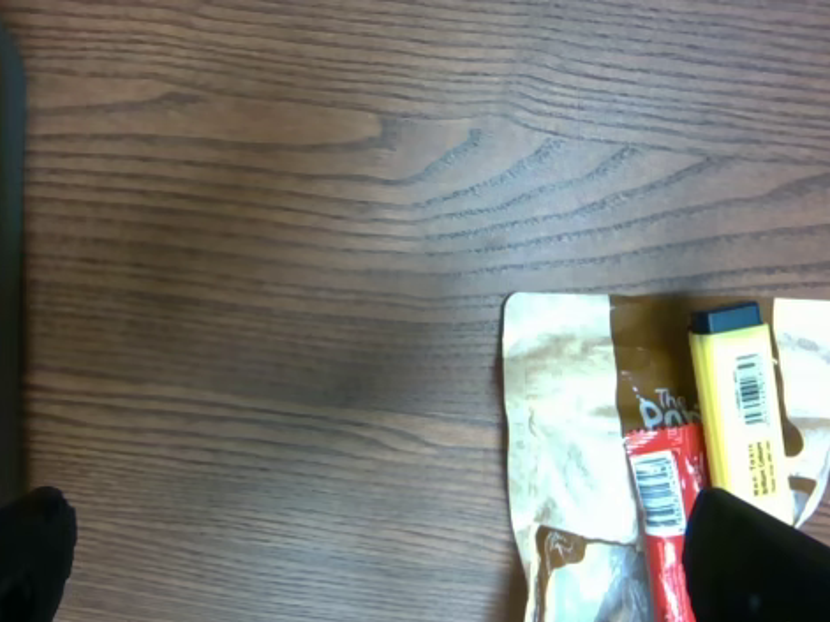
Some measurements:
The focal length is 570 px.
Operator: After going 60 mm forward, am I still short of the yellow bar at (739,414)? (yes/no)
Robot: Yes.
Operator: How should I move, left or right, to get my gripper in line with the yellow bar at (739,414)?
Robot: right
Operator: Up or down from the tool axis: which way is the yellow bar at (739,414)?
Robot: down
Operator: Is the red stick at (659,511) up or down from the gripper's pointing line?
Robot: down
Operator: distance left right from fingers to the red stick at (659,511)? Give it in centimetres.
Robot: right 11.3
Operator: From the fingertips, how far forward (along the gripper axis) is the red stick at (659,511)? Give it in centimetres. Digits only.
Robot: 9.3
